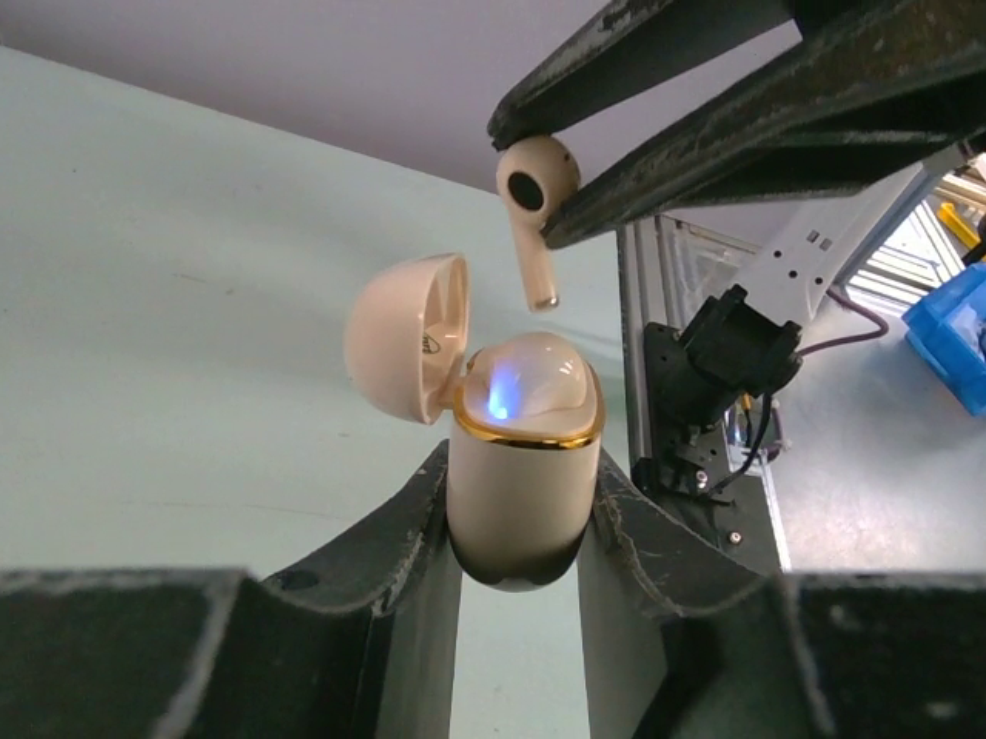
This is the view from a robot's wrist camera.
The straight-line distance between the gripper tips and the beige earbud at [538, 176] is 6 centimetres.
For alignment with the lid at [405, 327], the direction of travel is left.
